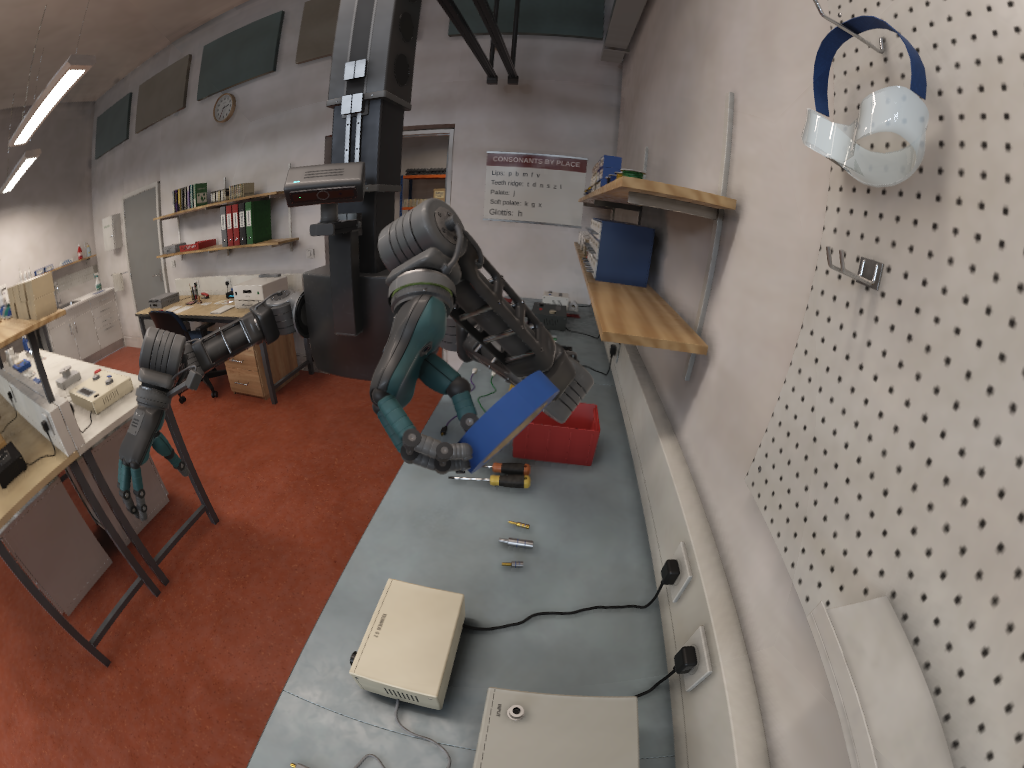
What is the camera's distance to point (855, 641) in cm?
15.5

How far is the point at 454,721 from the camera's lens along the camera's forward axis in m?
0.442

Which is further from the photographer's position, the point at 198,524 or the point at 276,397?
the point at 276,397

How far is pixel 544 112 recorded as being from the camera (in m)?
2.218

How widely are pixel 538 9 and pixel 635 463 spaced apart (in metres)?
2.944

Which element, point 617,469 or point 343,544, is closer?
point 617,469

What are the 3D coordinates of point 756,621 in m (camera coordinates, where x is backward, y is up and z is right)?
(-0.393, -0.330, 0.340)

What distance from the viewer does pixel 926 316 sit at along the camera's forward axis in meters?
0.185

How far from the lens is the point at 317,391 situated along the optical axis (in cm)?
303.8

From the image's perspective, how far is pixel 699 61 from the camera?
701 mm

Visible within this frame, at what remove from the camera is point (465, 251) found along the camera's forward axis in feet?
1.272

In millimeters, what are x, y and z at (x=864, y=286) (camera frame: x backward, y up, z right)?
(-267, 98, 355)

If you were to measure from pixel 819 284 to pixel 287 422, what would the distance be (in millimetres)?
3066

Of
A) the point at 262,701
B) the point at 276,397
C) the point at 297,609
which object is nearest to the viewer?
the point at 262,701

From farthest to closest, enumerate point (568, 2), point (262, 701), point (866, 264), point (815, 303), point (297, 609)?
point (568, 2) → point (297, 609) → point (262, 701) → point (815, 303) → point (866, 264)

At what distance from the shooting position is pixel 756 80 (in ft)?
1.489

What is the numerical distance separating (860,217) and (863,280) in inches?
3.25

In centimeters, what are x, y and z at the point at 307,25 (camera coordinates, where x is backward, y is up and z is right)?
(-189.6, 296.8, -169.3)

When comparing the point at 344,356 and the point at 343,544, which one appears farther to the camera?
the point at 343,544

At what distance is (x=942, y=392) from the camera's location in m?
0.166

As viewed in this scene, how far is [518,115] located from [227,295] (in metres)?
2.977

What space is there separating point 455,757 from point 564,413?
0.586 m

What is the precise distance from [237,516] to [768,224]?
8.223 ft
